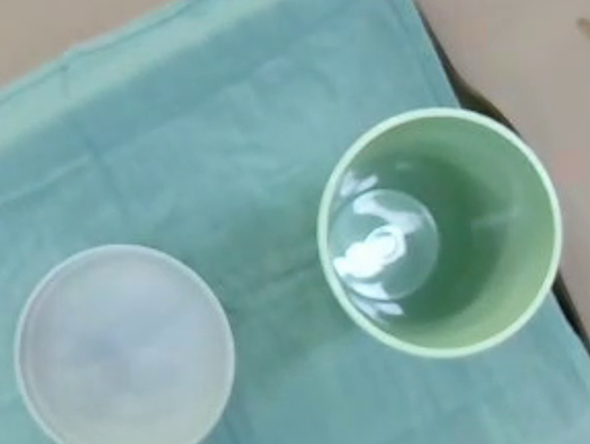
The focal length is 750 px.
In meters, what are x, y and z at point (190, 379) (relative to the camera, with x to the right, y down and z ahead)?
(-0.054, 0.083, 0.383)

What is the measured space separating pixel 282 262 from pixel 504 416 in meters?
0.160

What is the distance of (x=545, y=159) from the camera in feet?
1.478

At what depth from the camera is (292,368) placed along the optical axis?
1.350ft

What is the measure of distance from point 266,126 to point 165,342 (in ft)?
0.424

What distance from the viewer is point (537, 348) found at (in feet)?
1.384

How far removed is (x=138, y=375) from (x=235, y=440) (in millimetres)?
67

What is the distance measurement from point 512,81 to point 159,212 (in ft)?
0.760

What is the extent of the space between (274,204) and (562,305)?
0.195 m

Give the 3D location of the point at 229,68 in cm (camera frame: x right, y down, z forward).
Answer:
(-3.5, -8.5, 40.5)

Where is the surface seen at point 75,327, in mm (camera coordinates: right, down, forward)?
(-116, 57, 382)

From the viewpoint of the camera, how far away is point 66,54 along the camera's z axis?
1.288 ft

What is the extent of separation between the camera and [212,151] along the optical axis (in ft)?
1.323

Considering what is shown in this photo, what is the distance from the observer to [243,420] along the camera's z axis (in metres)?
0.406

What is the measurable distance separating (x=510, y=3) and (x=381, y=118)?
12.6 centimetres

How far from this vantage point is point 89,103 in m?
0.391

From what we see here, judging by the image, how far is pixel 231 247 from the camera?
0.405 meters

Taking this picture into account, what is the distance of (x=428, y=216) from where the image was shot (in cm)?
40.6
